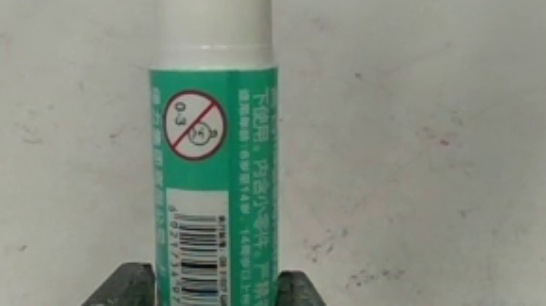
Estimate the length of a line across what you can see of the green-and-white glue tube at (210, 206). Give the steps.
True span: about 1.7 cm
Edges: (155, 206), (276, 206)
Span in pixels = 276 - 155 = 121 px
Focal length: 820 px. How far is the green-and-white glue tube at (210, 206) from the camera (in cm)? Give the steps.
Distance = focal length * true span / span in pixels = 820 * 1.7 / 121 = 11.5 cm
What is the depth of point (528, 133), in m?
0.503
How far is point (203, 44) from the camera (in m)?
0.112
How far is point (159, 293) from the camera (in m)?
0.123
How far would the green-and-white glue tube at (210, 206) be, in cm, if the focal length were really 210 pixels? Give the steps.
Distance = focal length * true span / span in pixels = 210 * 1.7 / 121 = 3.0 cm
